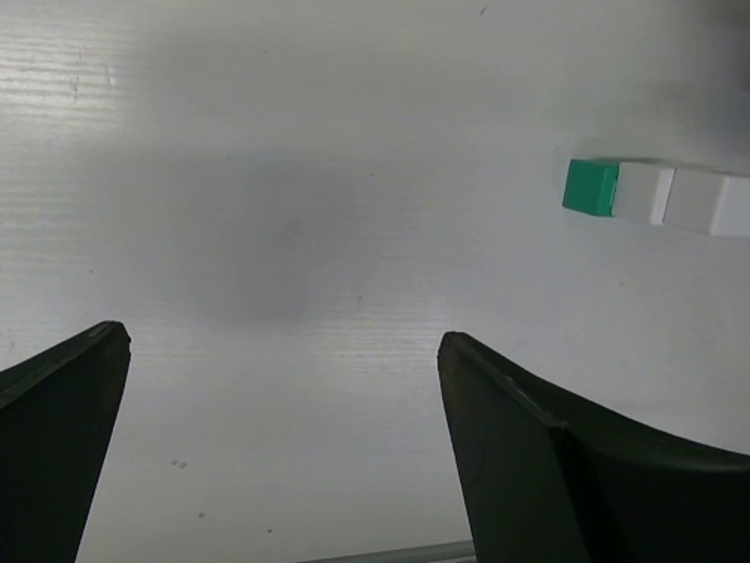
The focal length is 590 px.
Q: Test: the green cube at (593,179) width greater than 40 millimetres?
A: nope
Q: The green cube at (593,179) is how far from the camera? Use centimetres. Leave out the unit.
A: 33.4
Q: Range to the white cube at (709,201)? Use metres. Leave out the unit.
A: 0.281
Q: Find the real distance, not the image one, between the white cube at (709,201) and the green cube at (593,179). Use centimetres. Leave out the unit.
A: 6.4
